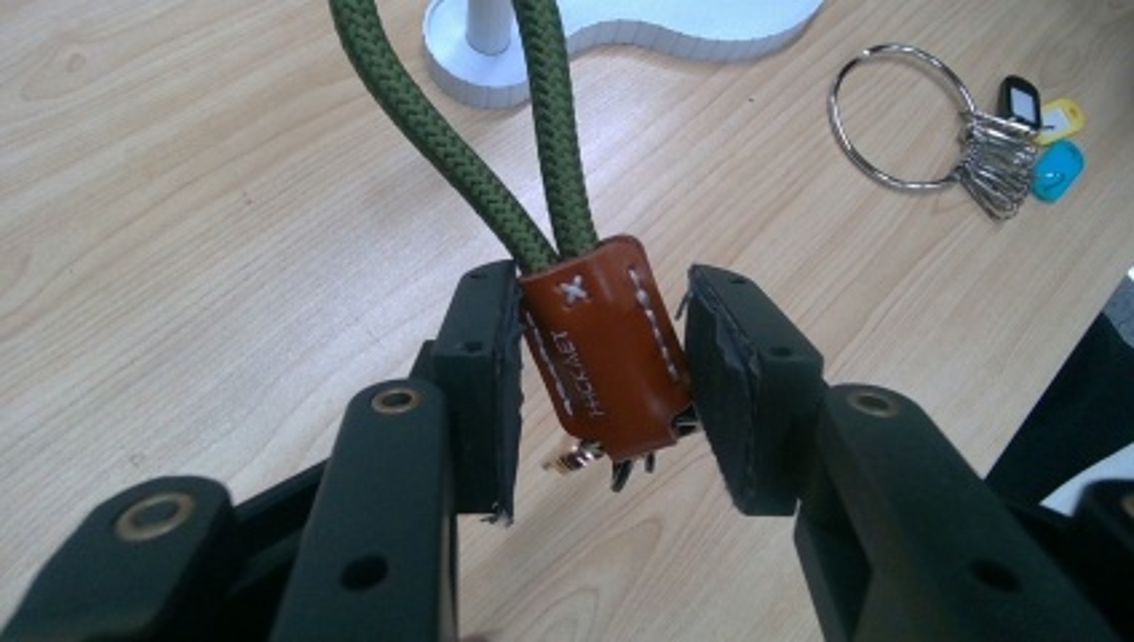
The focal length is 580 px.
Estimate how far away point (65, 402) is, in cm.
20.7
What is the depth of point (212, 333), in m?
0.222
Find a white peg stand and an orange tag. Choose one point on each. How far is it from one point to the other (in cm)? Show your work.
White peg stand: pixel (699, 30), depth ≈ 28.4 cm
Orange tag: pixel (600, 335), depth ≈ 10.0 cm
Offset across the image ≈ 15.7 cm
Depth offset = 28.4 - 10.0 = 18.4 cm
Distance = sqrt(offset across the image^2 + depth offset^2) = sqrt(15.7^2 + 18.4^2) = 24.2 cm
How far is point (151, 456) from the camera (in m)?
0.208
